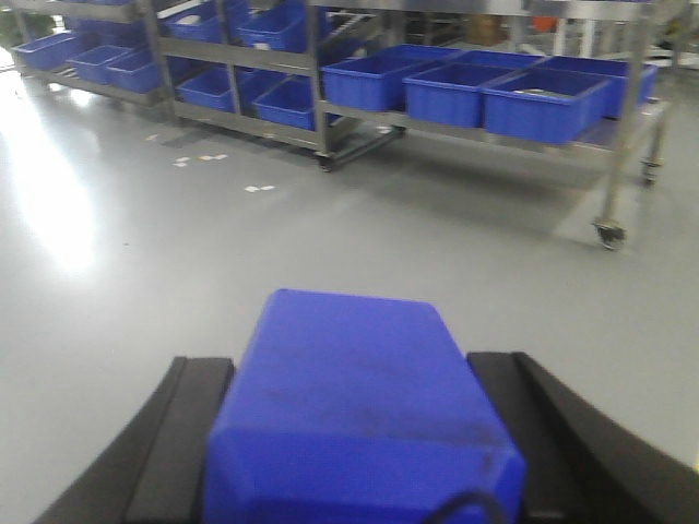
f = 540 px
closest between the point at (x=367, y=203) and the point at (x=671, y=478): The point at (x=671, y=478).
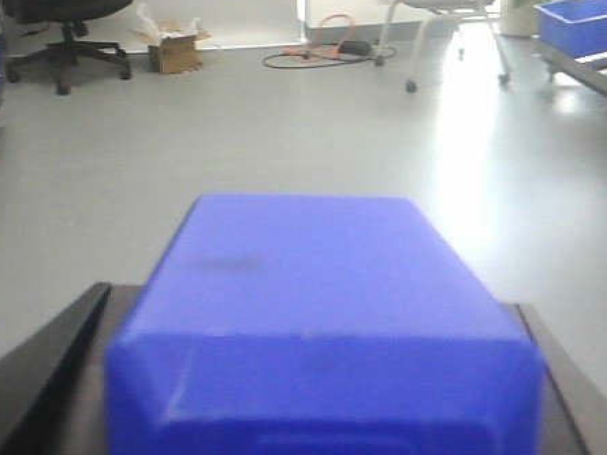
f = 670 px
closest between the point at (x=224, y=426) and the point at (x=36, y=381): The point at (x=224, y=426).
